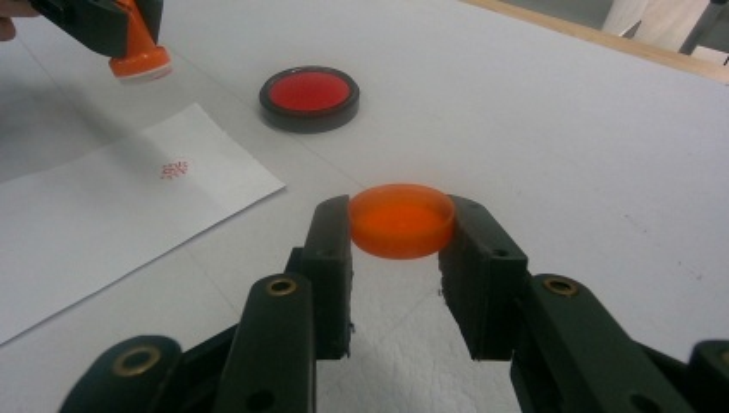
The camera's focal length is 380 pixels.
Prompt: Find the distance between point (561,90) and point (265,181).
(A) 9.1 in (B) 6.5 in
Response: (A)

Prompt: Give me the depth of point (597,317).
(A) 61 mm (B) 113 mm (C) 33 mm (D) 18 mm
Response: (A)

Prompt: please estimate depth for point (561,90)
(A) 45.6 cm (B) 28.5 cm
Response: (B)

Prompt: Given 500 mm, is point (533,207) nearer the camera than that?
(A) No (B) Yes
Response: (B)

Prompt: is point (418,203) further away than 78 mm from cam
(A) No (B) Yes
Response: (B)

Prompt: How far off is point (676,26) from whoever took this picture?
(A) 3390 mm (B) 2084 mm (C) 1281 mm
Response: (B)

